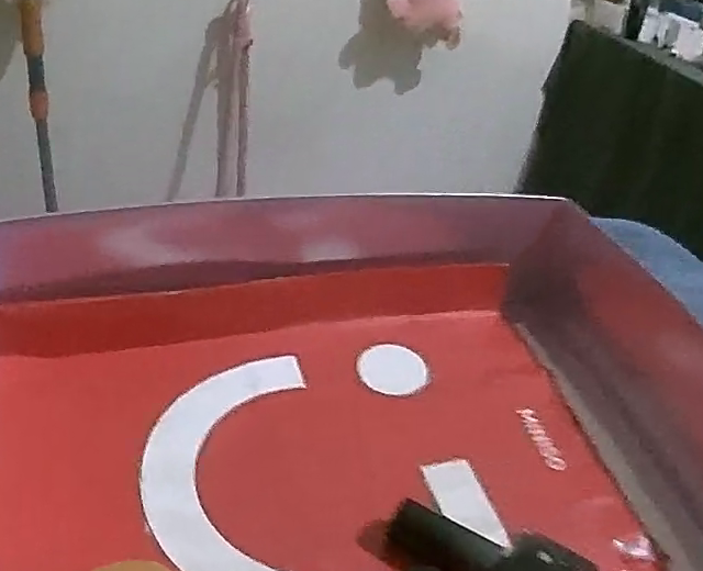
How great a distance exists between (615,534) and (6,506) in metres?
0.241

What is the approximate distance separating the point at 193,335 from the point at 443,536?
148 mm

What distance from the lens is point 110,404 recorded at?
264 millimetres

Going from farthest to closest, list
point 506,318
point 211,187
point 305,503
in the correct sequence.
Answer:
point 211,187 > point 506,318 > point 305,503

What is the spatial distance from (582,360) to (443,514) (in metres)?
0.131

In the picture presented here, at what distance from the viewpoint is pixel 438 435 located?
0.284m

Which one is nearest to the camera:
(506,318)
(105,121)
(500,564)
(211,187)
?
(500,564)

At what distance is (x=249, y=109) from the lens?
1.341 m

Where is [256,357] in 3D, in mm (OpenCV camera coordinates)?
(-43, 33, 305)

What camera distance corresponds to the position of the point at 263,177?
1436 mm

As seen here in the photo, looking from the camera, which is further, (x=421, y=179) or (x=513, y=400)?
(x=421, y=179)

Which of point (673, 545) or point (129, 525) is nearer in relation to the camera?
point (129, 525)

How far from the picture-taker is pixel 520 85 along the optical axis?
1533 mm

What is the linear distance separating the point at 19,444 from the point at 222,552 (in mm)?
95

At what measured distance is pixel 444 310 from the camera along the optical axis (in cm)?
35.3

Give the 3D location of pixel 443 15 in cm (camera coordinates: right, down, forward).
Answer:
(20.2, -53.5, 127.3)

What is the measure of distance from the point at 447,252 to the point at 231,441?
151 mm

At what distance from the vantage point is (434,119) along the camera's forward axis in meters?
1.505

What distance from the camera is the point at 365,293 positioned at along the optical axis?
33.5cm

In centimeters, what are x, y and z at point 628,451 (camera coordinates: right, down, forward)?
(13.3, 7.1, 29.4)

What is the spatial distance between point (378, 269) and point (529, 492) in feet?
0.425

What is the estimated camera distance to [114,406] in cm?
26.5

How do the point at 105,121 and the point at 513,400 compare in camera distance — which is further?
the point at 105,121
